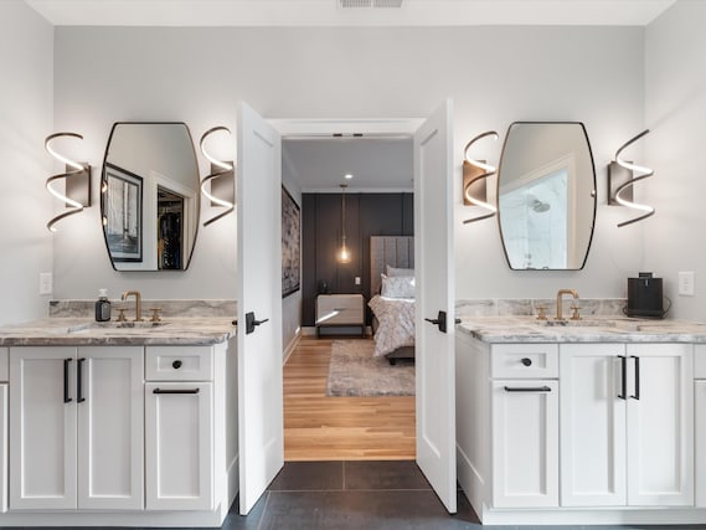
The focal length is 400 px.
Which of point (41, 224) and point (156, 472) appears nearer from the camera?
point (156, 472)

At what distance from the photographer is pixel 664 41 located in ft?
8.29

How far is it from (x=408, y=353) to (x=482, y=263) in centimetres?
264

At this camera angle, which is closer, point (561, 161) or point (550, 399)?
point (550, 399)

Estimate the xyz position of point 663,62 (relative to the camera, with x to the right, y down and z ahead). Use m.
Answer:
(1.91, -1.25, 2.54)

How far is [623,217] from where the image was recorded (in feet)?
8.79

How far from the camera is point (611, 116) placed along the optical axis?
8.77 feet

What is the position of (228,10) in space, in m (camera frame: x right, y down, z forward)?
(-0.76, -1.56, 2.44)

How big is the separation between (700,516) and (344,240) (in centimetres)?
628

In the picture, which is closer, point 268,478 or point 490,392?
point 490,392

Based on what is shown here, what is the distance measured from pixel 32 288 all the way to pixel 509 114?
3198mm

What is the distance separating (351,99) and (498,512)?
2.50 meters

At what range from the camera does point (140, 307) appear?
8.22 ft

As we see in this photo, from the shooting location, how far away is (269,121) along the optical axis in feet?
8.50

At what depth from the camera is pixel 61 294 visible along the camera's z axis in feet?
8.38

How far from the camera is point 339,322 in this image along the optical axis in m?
7.27

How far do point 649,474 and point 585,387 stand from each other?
0.52m

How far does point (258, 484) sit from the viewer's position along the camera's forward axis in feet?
7.28

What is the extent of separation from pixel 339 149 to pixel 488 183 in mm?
2916

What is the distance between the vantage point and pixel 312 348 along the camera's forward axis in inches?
249

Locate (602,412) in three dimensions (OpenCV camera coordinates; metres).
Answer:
(1.20, 0.71, 1.97)
